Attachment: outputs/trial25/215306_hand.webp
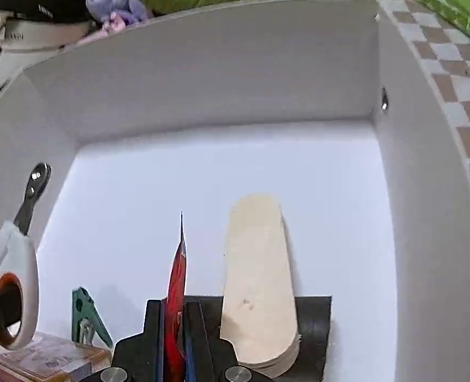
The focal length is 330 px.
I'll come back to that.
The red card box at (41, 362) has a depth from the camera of 15 centimetres.
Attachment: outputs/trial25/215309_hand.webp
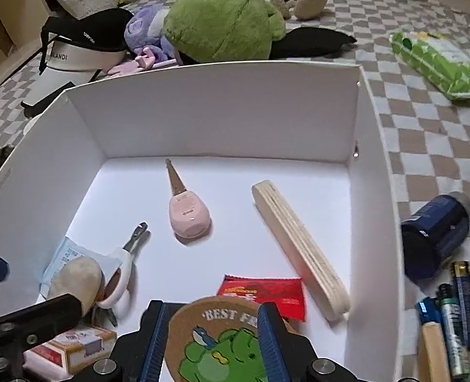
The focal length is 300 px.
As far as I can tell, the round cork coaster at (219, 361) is 16 centimetres from the camera.
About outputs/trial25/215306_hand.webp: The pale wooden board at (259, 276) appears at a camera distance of 16 centimetres.
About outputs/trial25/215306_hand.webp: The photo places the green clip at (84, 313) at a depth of 21 centimetres.
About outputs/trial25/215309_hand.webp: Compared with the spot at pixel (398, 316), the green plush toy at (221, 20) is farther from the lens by 26 centimetres.
